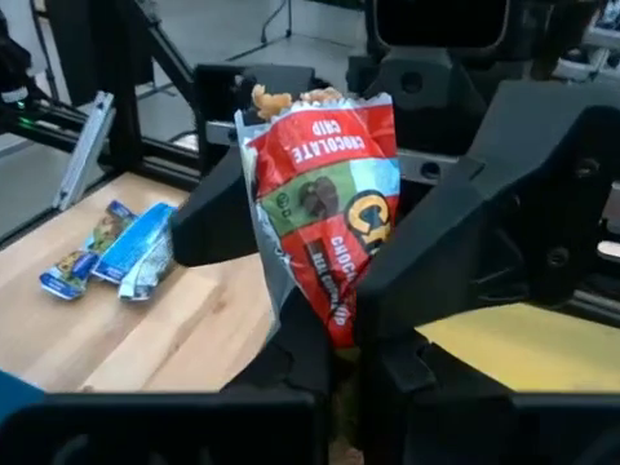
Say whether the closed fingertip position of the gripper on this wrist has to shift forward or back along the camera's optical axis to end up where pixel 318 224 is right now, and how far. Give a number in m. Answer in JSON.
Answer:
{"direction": "back", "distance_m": 0.024}

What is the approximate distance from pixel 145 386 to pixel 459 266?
12.22 inches

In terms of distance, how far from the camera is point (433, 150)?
0.144 meters

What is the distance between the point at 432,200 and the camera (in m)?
0.090

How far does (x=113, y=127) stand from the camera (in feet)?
1.766

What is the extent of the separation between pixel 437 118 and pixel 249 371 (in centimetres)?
11.0

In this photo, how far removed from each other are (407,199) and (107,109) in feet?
1.590

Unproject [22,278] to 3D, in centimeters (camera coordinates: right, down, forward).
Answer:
(-28.6, 4.6, 40.1)

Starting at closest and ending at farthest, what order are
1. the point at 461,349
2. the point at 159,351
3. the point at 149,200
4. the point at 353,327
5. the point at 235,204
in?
the point at 353,327 → the point at 235,204 → the point at 159,351 → the point at 461,349 → the point at 149,200

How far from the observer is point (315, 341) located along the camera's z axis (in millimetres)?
74

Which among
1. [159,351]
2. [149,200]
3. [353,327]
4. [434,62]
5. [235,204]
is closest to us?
[353,327]

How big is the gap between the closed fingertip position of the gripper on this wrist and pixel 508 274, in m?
0.049

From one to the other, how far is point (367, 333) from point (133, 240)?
1.304 feet

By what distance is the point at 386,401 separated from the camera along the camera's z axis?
0.068m

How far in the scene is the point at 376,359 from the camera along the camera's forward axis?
73mm

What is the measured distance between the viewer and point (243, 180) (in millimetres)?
107

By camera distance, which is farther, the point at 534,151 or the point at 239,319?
the point at 239,319

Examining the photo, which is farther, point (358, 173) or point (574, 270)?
point (574, 270)

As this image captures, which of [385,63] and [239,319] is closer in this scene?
[385,63]

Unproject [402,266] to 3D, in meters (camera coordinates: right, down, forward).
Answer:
(0.017, 0.006, 0.078)

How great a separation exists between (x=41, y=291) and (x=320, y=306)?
40.4 centimetres

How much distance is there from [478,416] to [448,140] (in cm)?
11.5

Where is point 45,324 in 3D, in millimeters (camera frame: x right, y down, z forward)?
(-236, 82, 361)

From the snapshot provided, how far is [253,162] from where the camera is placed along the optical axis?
0.301 ft

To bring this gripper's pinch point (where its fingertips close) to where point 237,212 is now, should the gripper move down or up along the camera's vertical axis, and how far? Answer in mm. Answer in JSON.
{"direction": "up", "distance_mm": 24}

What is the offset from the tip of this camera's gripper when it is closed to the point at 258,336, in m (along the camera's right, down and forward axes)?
(-0.053, 0.077, 0.275)

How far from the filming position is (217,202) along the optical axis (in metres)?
0.105
